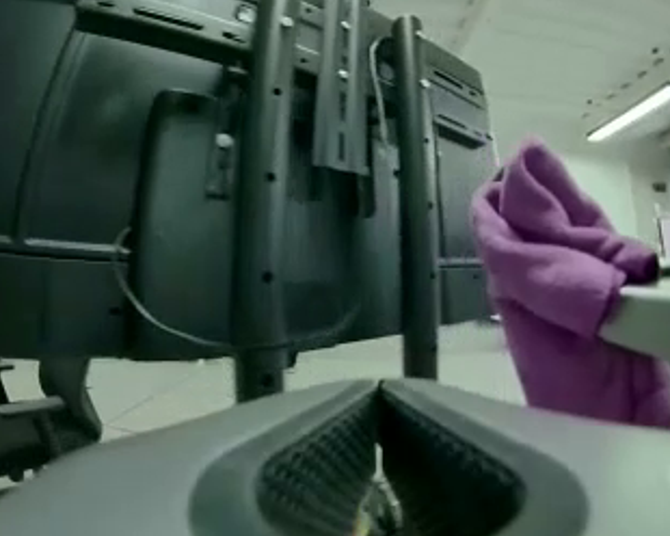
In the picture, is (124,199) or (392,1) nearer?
(124,199)

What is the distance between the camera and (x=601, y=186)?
3066mm

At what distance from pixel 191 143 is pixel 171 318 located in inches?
7.68

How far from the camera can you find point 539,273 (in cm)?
12.2

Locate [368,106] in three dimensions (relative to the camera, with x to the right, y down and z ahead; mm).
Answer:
(45, -228, 424)

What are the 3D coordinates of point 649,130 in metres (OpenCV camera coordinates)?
(3.965, -1.601, 2.792)

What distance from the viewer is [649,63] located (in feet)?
5.861

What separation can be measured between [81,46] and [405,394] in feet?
1.597

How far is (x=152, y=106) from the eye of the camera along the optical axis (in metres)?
0.335

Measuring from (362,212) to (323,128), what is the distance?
0.133 metres

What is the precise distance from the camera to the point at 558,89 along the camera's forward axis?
2.458 meters

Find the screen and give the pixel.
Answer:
[35,165]

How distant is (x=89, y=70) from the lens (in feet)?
0.975

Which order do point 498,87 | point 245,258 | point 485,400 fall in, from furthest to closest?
point 498,87, point 245,258, point 485,400

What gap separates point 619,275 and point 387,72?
441mm

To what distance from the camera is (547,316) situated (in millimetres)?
125

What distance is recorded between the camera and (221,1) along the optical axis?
361 mm

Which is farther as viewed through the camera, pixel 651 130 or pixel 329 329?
pixel 651 130
